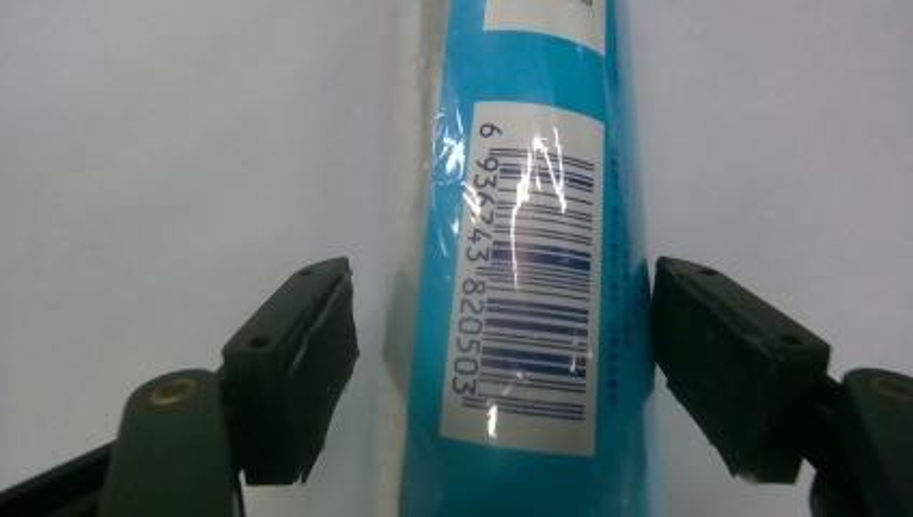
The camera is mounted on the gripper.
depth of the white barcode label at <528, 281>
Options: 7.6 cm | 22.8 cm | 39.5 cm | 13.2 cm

7.6 cm

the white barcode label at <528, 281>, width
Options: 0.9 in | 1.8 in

0.9 in

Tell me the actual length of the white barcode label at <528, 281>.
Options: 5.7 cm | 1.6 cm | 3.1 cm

5.7 cm

